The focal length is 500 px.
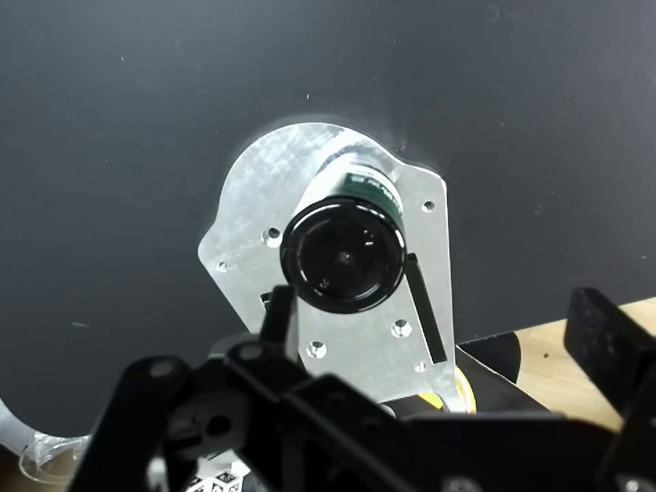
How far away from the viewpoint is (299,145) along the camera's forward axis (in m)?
0.341

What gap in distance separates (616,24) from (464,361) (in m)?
0.479

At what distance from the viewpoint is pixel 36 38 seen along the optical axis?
1.153ft

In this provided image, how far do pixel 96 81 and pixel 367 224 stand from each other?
24.4cm

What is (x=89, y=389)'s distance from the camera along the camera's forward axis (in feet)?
1.508

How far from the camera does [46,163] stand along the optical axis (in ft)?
1.259

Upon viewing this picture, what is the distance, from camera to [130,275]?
412 millimetres

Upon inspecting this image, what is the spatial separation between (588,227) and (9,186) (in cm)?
43.8

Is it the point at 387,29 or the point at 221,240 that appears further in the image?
the point at 221,240

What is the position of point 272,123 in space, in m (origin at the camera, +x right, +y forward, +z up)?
(-0.039, 0.357, 0.087)

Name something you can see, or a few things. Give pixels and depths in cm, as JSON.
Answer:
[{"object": "silver plate", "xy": [257, 182], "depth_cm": 35.3}]

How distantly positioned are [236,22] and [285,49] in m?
0.036

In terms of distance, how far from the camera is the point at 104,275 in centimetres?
41.5

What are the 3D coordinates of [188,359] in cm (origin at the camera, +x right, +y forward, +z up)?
(-12.1, 43.7, -9.9)

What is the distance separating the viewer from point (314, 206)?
0.771 ft

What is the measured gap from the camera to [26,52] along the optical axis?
1.165 ft

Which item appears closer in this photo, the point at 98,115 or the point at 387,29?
the point at 387,29

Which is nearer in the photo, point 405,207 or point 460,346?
point 405,207
